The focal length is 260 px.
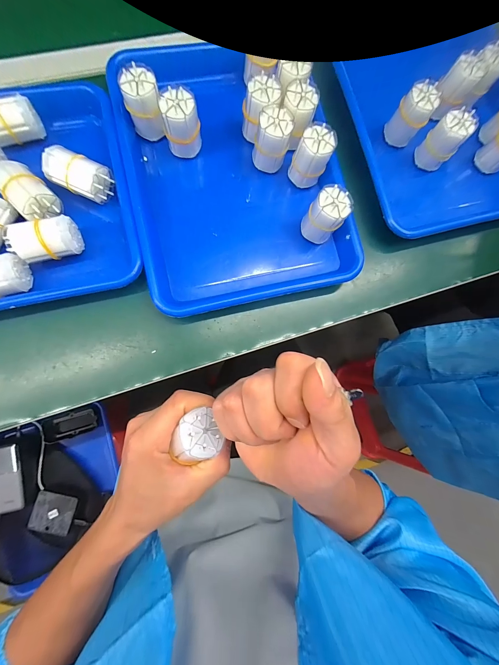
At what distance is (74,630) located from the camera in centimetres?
24.2

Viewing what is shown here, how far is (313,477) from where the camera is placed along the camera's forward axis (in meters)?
0.159

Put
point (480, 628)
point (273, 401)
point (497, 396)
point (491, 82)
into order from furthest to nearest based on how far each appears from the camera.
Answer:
point (497, 396) → point (491, 82) → point (480, 628) → point (273, 401)

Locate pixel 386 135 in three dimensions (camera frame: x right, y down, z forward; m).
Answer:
(0.187, -0.269, 0.360)

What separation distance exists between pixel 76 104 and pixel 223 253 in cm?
23.9

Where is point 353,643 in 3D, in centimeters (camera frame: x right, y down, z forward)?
(7.1, 21.3, 18.1)

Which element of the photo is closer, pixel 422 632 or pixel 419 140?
pixel 422 632

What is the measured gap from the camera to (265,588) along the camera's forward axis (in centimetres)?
27.1

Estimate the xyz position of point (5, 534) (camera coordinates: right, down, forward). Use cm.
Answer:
(-47.6, 39.3, 51.3)

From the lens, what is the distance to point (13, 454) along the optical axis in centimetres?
53.5

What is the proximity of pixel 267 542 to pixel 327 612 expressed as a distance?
0.135 metres

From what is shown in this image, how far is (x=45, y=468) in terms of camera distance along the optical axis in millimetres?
569

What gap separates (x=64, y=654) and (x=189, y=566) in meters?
0.120

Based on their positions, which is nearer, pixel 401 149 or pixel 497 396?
pixel 401 149

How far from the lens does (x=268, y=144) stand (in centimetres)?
29.3

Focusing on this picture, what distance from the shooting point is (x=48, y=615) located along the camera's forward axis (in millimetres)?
233

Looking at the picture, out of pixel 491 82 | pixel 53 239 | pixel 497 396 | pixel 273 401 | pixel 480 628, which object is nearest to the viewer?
pixel 273 401

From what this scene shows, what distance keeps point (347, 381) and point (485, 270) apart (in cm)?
76.4

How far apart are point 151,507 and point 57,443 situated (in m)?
0.509

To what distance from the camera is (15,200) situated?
26.9 cm

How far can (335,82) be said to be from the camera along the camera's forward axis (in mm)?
344

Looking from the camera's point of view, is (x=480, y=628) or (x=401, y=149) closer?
(x=480, y=628)

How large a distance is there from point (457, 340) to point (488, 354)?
0.054 meters
